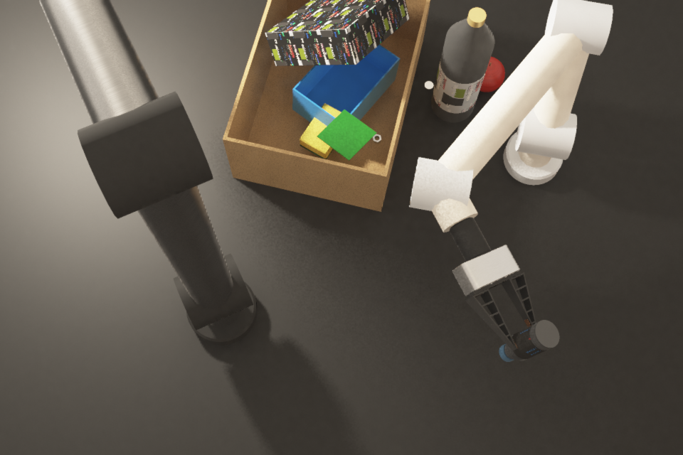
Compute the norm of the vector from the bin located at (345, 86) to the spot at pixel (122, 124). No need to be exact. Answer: 3 feet
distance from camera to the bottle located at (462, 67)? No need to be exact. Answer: 5 feet
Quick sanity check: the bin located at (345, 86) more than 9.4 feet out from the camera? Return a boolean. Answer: false
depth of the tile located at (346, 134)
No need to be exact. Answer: 5 feet
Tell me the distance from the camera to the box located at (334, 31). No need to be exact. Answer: 5 feet
